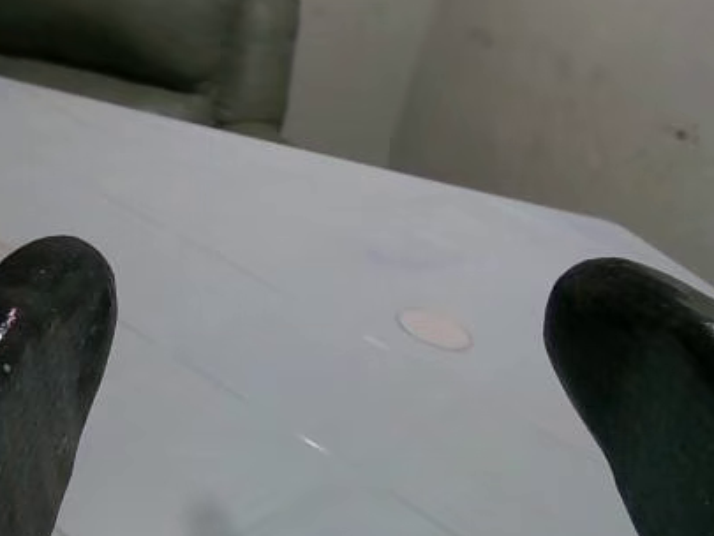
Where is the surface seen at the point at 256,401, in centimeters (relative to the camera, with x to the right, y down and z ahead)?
(-4.7, 6.2, 33.5)

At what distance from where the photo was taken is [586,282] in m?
0.098

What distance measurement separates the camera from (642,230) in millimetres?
1024

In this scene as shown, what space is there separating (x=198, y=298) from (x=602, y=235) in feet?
1.938

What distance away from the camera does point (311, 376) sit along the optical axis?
0.371 meters

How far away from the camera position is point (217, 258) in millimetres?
468

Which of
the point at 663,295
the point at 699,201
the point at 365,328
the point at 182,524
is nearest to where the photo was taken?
the point at 663,295

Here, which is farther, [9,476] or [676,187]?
[676,187]

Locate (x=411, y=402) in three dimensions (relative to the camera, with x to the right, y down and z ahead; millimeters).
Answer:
(28, 69, 379)

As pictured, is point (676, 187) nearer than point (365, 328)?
No

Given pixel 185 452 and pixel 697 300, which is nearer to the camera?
pixel 697 300

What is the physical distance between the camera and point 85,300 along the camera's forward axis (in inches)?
3.40

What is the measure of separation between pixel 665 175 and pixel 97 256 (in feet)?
3.335

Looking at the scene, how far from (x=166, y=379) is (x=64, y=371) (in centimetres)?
25.5

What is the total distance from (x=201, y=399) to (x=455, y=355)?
0.179 metres

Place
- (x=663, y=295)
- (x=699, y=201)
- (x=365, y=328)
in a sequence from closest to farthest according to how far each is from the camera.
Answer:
1. (x=663, y=295)
2. (x=365, y=328)
3. (x=699, y=201)

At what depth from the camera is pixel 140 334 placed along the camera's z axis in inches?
13.91

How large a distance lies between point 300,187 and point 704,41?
613 mm

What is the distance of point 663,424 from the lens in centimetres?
8.2

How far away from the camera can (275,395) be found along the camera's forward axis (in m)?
0.343

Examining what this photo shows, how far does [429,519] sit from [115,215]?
297 millimetres

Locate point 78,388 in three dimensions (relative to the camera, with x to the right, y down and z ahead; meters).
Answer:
(-0.034, 0.015, 0.086)

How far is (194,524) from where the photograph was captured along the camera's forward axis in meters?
0.253
